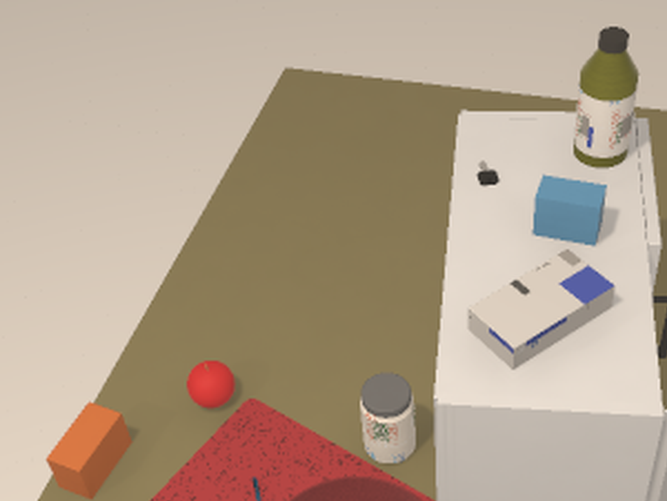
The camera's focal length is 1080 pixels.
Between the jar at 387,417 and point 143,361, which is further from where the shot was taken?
Point 143,361.

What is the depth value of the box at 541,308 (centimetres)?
About 102 centimetres.

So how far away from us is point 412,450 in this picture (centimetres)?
About 132 centimetres.

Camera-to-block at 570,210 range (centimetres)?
About 110 centimetres.

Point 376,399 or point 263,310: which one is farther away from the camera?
Point 263,310.

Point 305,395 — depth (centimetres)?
About 141 centimetres.

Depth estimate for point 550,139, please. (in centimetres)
About 125 centimetres.

